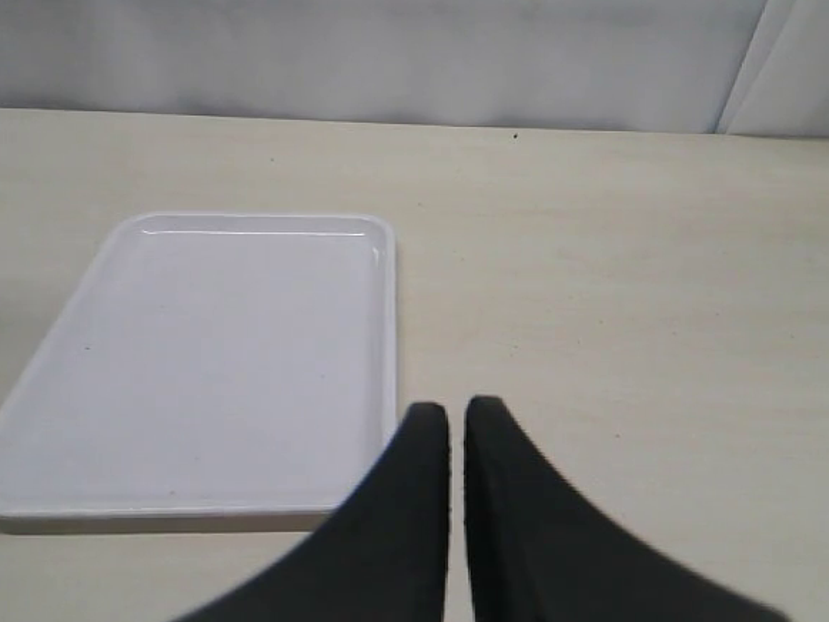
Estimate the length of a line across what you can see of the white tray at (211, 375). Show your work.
Actual span ≈ 19.3 cm
Edges: (27, 367), (394, 362)
Span in the image = √((394 - 27)² + (367 - 362)²) = 367 px
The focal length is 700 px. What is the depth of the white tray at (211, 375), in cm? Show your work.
Distance from the camera = focal length × actual span / span in the image = 700 × 19.3 / 367 = 36.8 cm
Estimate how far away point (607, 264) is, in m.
0.493
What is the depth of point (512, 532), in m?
0.074
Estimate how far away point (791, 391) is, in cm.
39.5
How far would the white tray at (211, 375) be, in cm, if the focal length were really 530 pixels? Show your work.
Distance from the camera = focal length × actual span / span in the image = 530 × 19.3 / 367 = 27.9 cm
